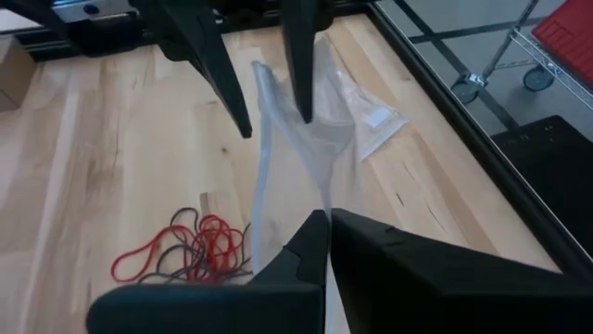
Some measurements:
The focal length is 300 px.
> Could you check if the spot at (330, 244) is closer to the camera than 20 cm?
Yes
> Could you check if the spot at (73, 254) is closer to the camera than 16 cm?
No
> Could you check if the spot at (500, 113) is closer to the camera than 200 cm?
Yes
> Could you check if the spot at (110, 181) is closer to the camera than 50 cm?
Yes
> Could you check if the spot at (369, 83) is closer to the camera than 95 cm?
Yes
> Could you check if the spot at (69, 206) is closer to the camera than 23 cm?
No
